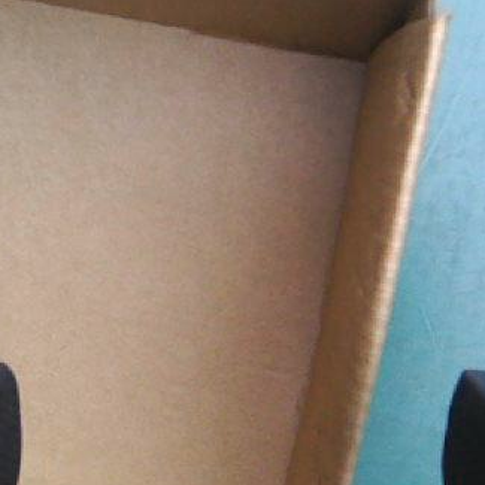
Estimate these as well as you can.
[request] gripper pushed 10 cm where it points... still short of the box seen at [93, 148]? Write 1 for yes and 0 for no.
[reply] 1
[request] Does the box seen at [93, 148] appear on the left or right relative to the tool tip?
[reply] I'd say left.
